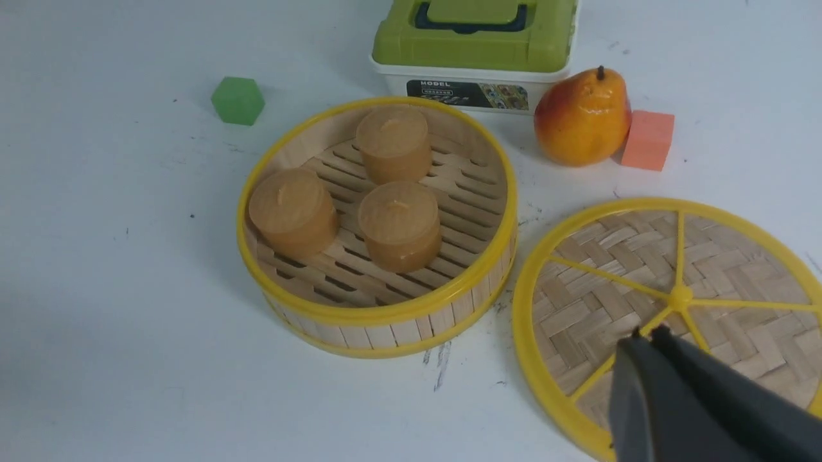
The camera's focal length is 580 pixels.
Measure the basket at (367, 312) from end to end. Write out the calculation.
Physical size: about 21.5 cm
Endpoints: (237, 230), (516, 224)
Apparent size = sqrt((516 - 237)^2 + (230 - 224)^2) = 279 px
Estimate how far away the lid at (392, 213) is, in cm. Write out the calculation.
Physical size: about 6.0 cm
Endpoints: (358, 219), (437, 206)
Apparent size = sqrt((437 - 358)^2 + (219 - 206)^2) = 80 px
Distance = focal length * physical size / apparent size = 580 * 6.0 / 80 = 43.5 cm
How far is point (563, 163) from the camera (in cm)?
52.4
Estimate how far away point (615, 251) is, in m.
0.44
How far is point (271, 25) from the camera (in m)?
0.71
